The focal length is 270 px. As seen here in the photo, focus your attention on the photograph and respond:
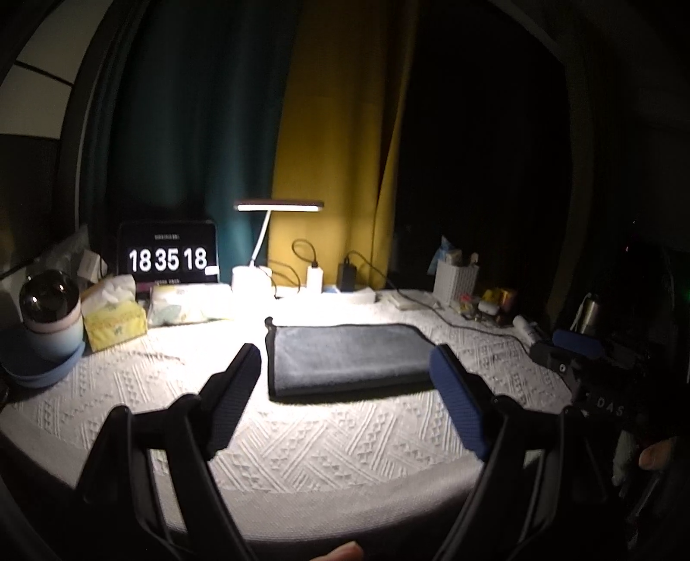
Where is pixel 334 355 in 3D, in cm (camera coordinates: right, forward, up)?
(-1.4, 41.9, -12.6)

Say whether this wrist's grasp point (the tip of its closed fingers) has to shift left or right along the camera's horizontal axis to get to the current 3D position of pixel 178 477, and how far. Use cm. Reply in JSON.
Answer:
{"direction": "left", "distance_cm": 3.8}

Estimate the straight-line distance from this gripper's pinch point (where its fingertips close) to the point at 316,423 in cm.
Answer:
21.2

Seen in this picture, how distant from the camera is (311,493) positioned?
189mm

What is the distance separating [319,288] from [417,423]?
15.59 inches

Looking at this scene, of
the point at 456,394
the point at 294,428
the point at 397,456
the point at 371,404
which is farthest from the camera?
the point at 371,404

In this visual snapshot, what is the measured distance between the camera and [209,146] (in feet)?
1.680

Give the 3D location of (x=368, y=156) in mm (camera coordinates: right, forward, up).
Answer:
(62, 587, 295)

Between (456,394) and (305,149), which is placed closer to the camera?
(456,394)

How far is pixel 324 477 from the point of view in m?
0.212

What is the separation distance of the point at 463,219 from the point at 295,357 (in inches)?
26.77

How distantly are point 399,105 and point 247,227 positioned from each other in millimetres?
469

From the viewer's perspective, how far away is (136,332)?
0.348 m

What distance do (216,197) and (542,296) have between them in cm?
135.9

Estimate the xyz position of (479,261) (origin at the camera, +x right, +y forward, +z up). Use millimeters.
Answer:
(463, 815, 57)

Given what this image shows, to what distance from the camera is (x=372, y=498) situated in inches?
7.43

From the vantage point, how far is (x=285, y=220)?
2.053ft

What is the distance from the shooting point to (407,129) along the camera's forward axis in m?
0.638

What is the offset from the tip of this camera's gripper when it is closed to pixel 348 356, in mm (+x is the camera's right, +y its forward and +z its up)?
(9, 289, -93)

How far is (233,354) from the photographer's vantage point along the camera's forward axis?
0.389m

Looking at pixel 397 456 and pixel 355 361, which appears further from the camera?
pixel 355 361

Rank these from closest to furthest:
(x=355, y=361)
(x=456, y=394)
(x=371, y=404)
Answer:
1. (x=456, y=394)
2. (x=371, y=404)
3. (x=355, y=361)

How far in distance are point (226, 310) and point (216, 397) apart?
0.443 m

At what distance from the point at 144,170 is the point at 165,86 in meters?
0.220

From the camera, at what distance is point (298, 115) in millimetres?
525

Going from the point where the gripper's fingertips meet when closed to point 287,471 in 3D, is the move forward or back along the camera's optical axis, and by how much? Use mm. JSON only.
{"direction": "forward", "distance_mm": 82}

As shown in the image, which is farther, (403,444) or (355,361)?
(355,361)
